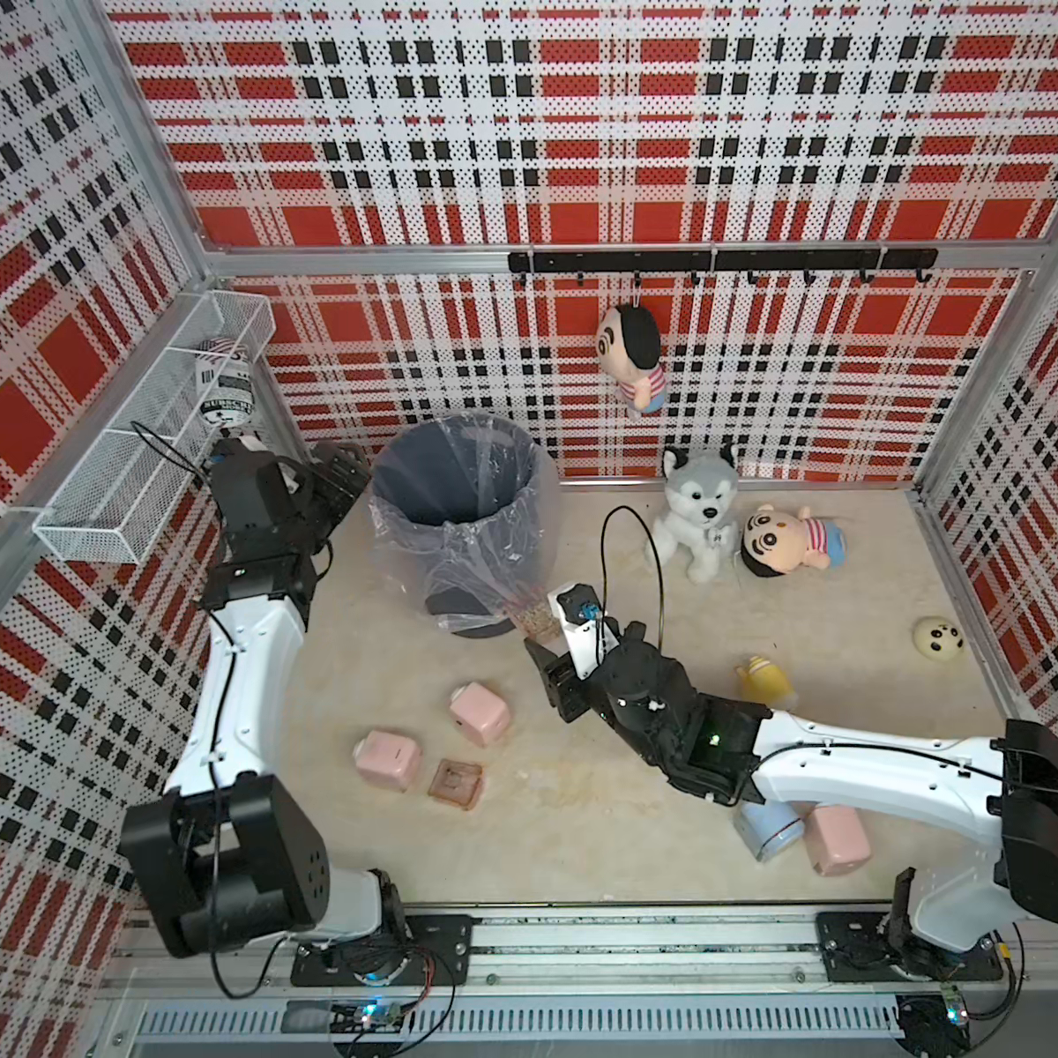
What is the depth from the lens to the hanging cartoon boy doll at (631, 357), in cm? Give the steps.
Edges: (622, 304), (640, 410)
True span ~ 15.6 cm
Span in pixels = sqrt((640 - 622)**2 + (410 - 304)**2) = 108 px
Focal length ~ 650 px
Distance from the camera = focal length * true span / span in pixels = 650 * 15.6 / 108 = 93.9 cm
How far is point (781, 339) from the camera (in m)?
1.057
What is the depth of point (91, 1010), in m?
0.722
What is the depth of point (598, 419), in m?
1.185
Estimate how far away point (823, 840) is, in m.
0.770
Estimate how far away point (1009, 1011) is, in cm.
69.3
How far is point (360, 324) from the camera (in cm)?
101.7
